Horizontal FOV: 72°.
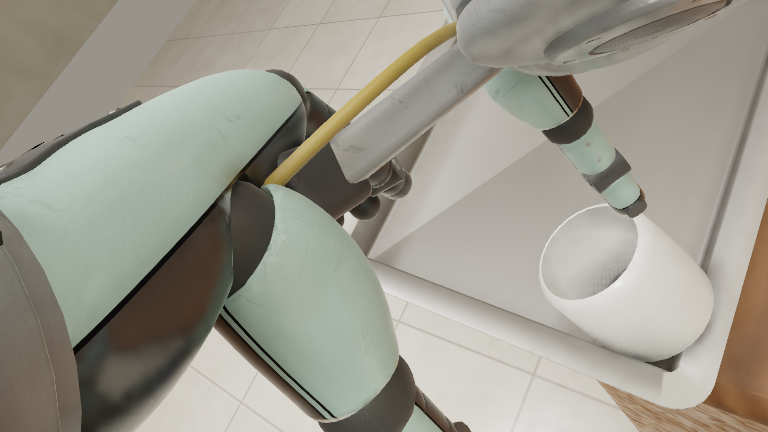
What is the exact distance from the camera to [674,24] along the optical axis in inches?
2.69

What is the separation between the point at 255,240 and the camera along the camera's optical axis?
0.087 meters

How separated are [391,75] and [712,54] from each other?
571 mm

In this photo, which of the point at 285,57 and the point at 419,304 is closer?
the point at 419,304

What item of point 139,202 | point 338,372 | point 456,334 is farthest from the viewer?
point 456,334

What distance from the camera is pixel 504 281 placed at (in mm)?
510

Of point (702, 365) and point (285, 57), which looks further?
point (285, 57)

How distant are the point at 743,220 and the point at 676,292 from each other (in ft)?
0.355

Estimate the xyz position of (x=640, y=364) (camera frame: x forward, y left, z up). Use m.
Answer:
(0.397, -0.193, -0.112)

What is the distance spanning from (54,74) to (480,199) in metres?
6.511

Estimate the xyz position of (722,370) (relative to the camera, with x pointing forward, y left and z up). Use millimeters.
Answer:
(417, -268, -122)

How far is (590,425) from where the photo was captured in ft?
4.382

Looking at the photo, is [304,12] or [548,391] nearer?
[548,391]

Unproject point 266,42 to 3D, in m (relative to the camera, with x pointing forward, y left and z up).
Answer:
(3.457, 0.771, 1.139)

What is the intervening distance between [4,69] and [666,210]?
658.1 centimetres

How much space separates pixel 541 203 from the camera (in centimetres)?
53.4

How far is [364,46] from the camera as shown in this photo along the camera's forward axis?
2.804 meters

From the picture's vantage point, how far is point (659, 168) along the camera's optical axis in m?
0.508

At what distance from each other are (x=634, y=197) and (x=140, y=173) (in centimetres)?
22.1

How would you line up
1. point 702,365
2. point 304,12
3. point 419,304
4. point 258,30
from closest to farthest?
point 702,365
point 419,304
point 304,12
point 258,30

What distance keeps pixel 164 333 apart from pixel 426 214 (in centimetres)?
51.2

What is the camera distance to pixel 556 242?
1.440 feet

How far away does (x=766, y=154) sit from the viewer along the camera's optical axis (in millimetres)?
435
